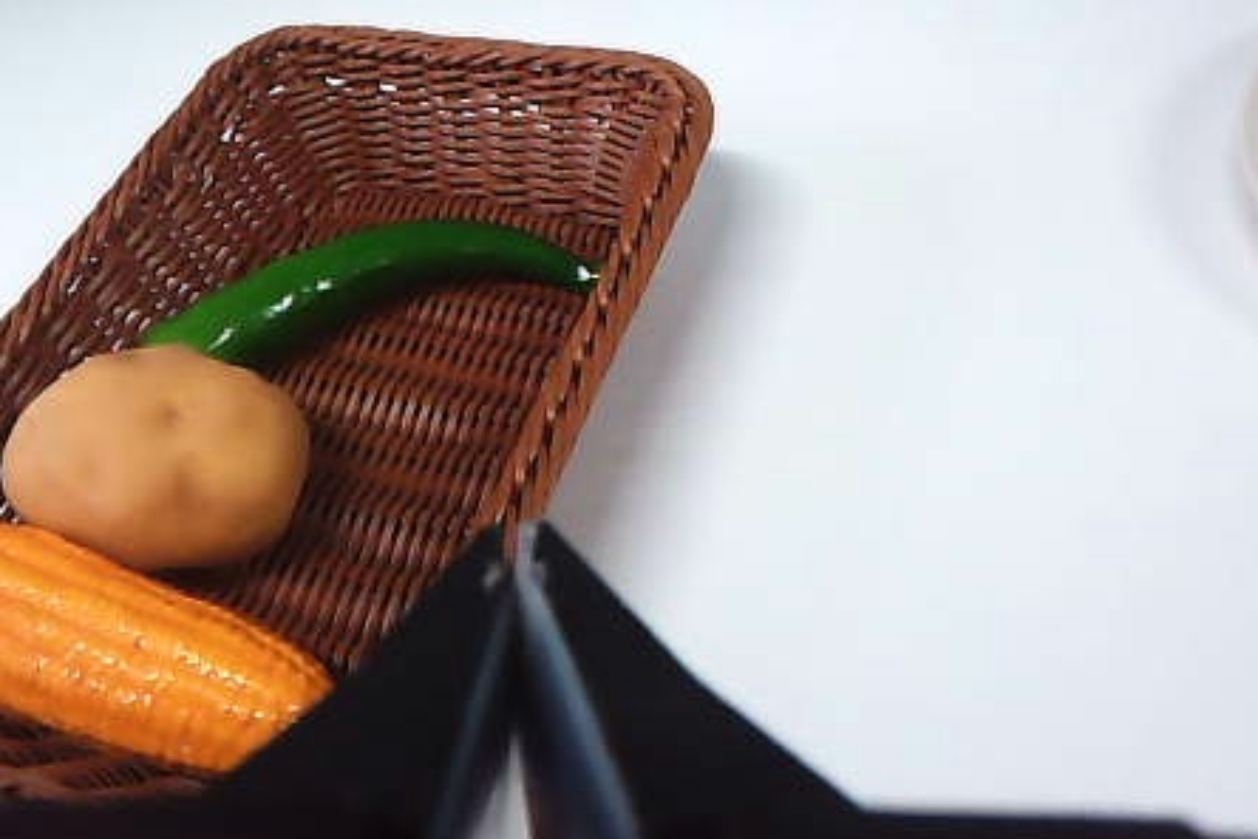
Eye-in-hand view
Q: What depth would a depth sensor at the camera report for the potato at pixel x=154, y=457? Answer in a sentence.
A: The potato at pixel x=154, y=457 appears at a camera distance of 13.5 inches.
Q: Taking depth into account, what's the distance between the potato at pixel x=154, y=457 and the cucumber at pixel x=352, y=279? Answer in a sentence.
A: As the crow flies, the potato at pixel x=154, y=457 to the cucumber at pixel x=352, y=279 is 4.1 inches.
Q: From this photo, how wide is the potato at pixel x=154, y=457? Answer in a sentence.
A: The potato at pixel x=154, y=457 is roughly 3.2 inches across.
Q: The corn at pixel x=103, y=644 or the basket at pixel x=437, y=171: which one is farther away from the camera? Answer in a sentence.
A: Depth comparison of the corn at pixel x=103, y=644 and the basket at pixel x=437, y=171: the farther is the basket.
